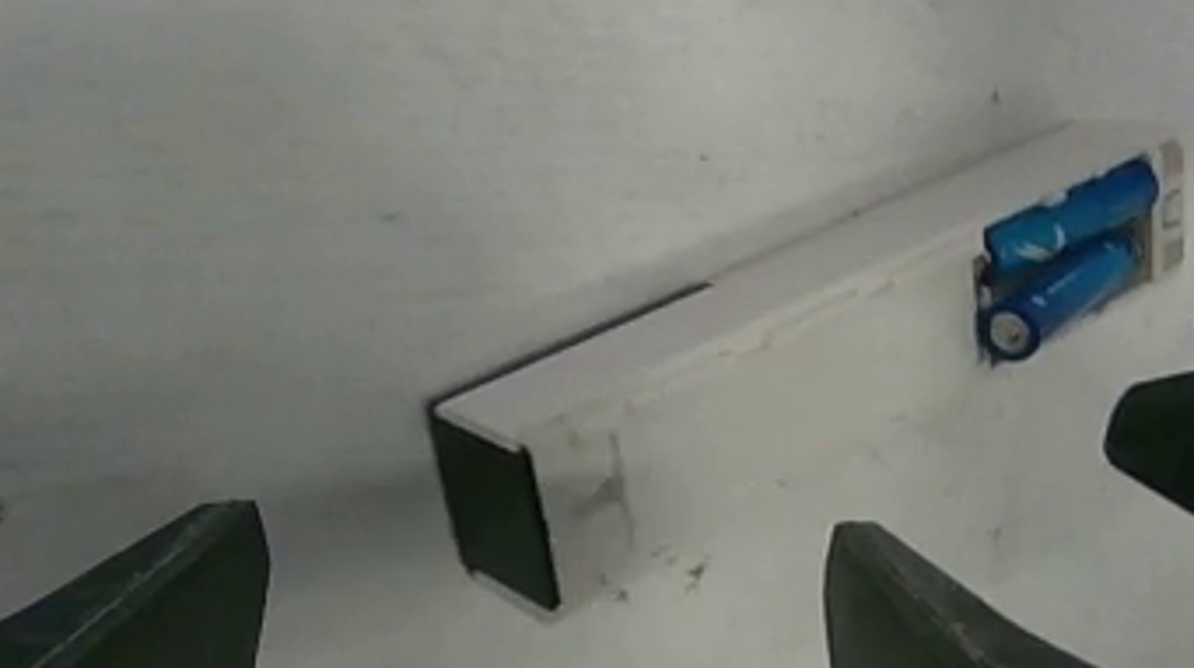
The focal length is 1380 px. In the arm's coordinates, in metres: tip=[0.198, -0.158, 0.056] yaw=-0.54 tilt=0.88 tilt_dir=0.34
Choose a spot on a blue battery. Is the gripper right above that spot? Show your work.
Blue battery: at (1038, 232)
Spot straight below the gripper: (344, 447)
Error right in the picture ≈ 0.113 m
Error up in the picture ≈ 0.023 m
Picture right, in the arm's axes = (cos(yaw), sin(yaw)) = (cos(-0.54), sin(-0.54)) = (0.858, -0.514)
Picture up, in the arm's axes = (-sin(yaw), cos(yaw)) = (0.514, 0.858)
Move = error right · picture right + error up · picture up = 0.113 · (0.858, -0.514) + 0.023 · (0.514, 0.858) = (0.109, -0.038) m
Target = tip + move = (0.198, -0.158) + (0.109, -0.038) = (0.307, -0.196) m
Distance to move = √(0.109² + (-0.038)²) = 0.115 m
Lined up (within 0.02 m)? 0.115 ≥ 0.02, so no
